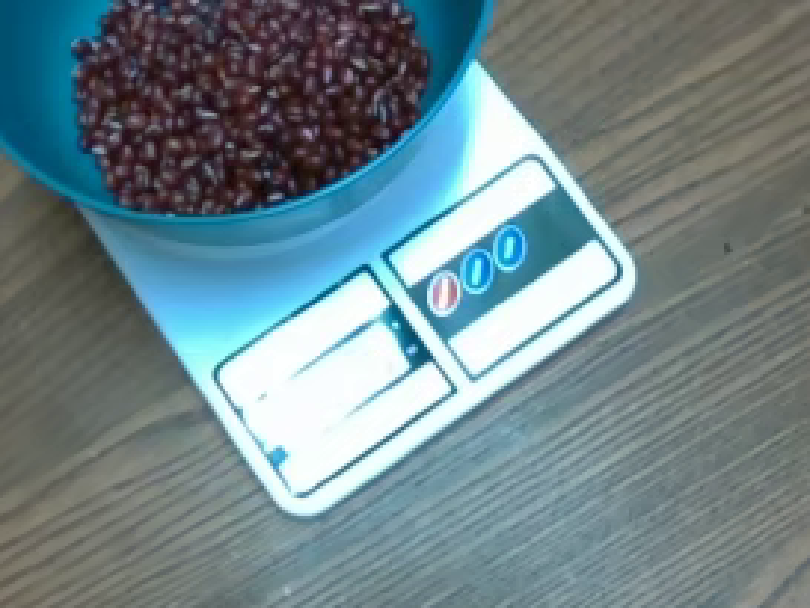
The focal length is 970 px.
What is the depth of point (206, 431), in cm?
35.9
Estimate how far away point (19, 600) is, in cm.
35.1
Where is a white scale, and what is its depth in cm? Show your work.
Location: (357, 327)
Edges: (188, 373), (541, 138)
Apparent size = √((541 − 188)² + (373 − 138)²) = 424 px
Real size ≈ 15.4 cm
Distance = focal length × real size ÷ apparent size = 970 × 15.4 ÷ 424 = 35.2 cm
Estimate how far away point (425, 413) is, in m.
0.338
